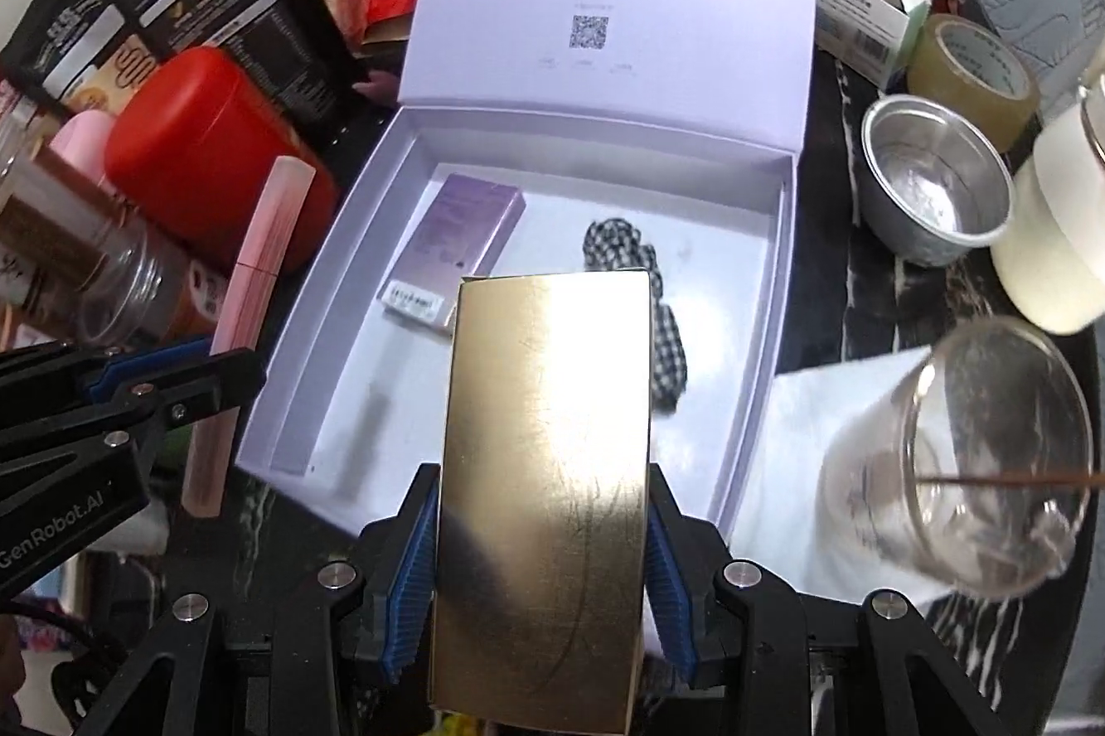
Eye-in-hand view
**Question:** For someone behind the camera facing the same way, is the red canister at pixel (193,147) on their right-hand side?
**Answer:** No.

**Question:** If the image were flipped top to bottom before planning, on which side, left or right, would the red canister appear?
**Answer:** Left.

